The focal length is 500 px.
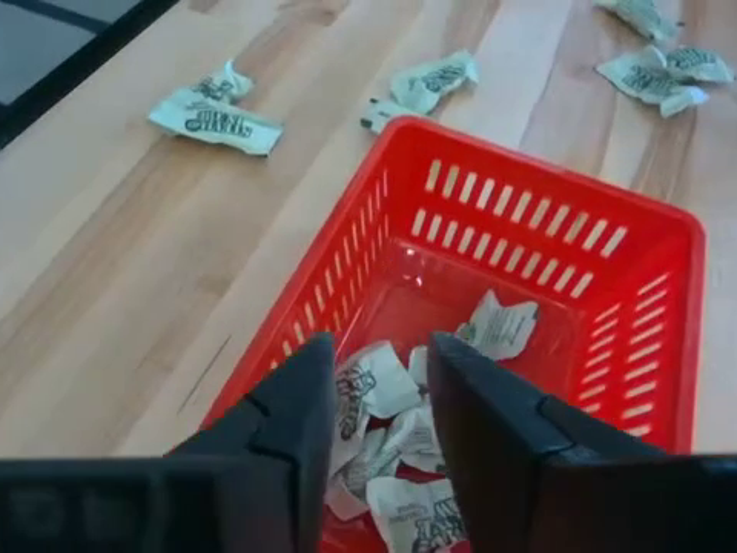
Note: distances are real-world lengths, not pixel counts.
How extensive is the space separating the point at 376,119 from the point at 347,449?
176 millimetres

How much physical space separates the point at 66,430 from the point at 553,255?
19.2 centimetres

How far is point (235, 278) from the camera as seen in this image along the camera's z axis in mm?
209

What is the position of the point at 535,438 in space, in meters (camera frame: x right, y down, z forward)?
(0.020, 0.020, 0.062)

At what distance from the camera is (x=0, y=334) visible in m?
0.187

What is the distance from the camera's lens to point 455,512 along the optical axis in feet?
0.503

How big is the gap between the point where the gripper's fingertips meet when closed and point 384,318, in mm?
93

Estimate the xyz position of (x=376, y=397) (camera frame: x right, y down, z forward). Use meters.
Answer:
(0.003, 0.041, 0.172)

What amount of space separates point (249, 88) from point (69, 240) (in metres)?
0.122

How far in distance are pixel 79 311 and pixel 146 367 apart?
0.040 m

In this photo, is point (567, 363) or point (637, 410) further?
point (567, 363)

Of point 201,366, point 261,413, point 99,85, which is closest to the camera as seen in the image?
point 261,413

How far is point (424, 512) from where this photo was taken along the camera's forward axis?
151mm

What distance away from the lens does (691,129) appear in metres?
0.286

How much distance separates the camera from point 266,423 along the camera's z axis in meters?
0.067

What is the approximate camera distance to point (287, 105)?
26.9 cm

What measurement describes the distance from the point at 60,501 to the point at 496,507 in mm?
57

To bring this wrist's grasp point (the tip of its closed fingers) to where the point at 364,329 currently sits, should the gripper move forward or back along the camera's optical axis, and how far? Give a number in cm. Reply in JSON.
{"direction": "forward", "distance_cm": 9.0}

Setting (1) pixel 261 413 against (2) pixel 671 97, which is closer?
(1) pixel 261 413

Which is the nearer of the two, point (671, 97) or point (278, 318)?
point (278, 318)

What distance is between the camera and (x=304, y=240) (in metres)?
0.223

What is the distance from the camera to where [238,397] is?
5.04 inches

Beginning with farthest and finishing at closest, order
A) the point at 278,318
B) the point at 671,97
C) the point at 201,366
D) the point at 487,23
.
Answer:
the point at 487,23, the point at 671,97, the point at 201,366, the point at 278,318

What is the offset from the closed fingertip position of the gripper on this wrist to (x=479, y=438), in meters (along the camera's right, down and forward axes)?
(0.011, 0.006, -0.033)

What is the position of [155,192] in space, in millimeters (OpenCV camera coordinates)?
(-100, -39, 229)

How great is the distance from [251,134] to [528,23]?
0.206 metres

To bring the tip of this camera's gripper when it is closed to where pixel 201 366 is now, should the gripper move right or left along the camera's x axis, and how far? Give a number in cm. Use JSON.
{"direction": "left", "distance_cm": 6.9}
